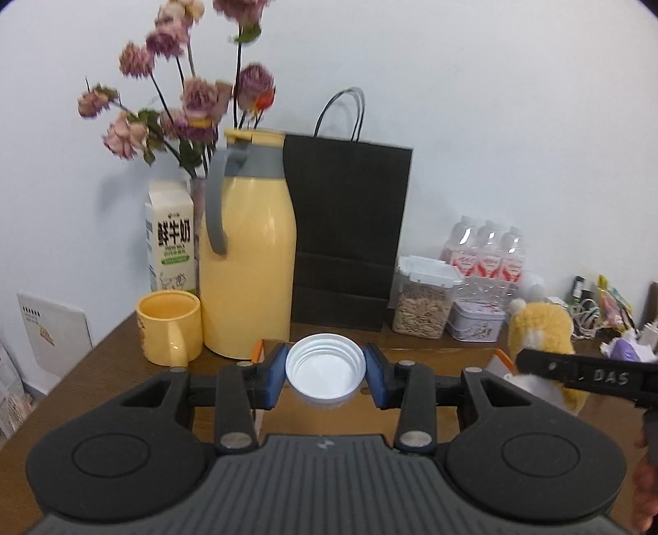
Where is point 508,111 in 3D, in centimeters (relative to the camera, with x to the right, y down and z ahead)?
(40.0, -36.1, 52.1)

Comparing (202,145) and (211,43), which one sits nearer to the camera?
(202,145)

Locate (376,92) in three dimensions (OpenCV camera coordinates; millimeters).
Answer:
(99, -362, 527)

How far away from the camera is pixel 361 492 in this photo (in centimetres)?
4.5

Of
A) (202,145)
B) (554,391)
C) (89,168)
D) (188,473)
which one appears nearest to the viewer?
(188,473)

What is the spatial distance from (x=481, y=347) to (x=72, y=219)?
3.404ft

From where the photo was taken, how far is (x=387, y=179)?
474 mm

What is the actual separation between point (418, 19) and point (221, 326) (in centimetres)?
70.5

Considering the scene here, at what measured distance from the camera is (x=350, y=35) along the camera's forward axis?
1.589ft

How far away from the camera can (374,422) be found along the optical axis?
0.333 meters

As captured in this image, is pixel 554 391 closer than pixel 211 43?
Yes

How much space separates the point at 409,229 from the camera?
0.618m

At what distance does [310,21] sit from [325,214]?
42.6 cm

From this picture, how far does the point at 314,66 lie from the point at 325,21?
0.376ft

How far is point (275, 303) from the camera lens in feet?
1.375

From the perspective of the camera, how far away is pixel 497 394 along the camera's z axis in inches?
3.19

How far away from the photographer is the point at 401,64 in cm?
50.4

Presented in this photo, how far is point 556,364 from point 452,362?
226mm

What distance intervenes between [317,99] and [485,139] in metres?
0.360

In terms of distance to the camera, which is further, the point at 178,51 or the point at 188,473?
the point at 178,51

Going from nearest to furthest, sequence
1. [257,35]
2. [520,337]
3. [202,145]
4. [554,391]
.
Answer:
[554,391] → [520,337] → [257,35] → [202,145]

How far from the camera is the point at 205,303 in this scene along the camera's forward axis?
0.406m

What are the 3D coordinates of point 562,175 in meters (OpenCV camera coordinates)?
(0.577, -0.245, 0.557)
